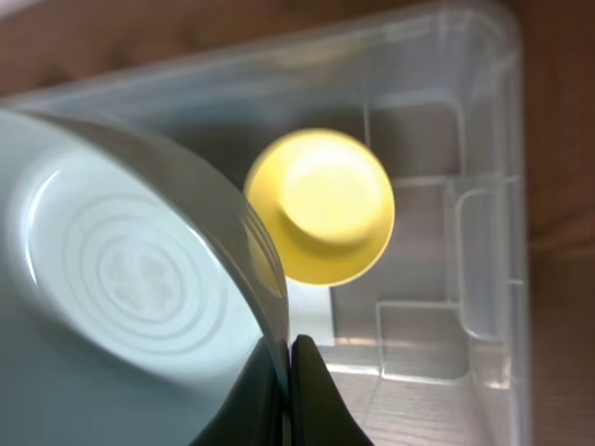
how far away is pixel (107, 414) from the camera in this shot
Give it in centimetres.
13.5cm
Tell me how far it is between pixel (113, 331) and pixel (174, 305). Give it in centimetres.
2.9cm
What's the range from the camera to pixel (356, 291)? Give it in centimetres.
36.0cm
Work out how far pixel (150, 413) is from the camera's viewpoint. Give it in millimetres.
136mm
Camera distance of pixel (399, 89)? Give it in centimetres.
32.8cm
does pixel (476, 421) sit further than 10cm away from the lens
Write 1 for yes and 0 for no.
1
